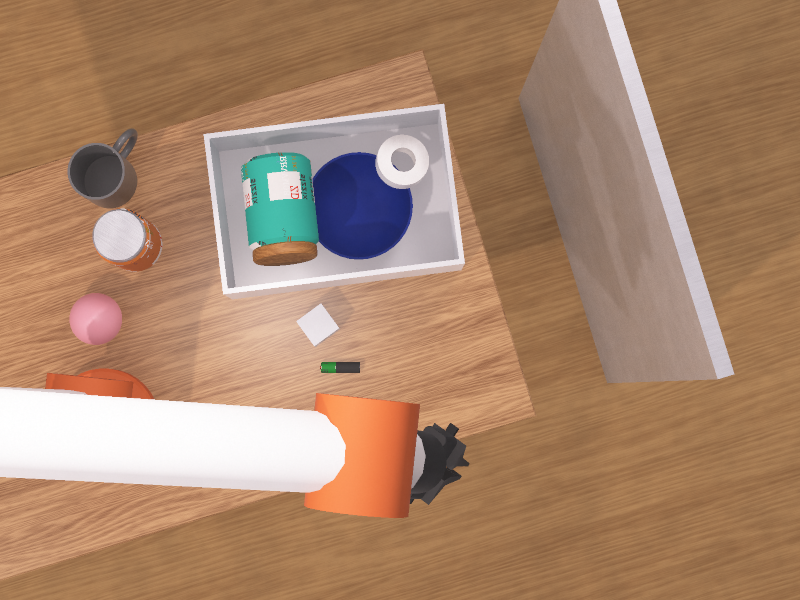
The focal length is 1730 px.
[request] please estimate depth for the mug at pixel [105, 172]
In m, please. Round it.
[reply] roughly 2.3 metres
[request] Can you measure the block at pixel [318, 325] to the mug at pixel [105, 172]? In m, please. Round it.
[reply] roughly 0.3 metres
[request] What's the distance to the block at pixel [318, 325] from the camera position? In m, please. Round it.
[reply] roughly 2.2 metres
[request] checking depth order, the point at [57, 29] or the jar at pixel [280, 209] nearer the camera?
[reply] the jar at pixel [280, 209]
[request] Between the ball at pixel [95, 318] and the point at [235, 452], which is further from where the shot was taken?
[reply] the ball at pixel [95, 318]
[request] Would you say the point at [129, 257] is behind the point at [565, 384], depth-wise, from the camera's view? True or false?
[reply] false
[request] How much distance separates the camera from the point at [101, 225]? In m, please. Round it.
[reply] roughly 2.1 metres
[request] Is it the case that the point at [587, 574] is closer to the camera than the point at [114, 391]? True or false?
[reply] false
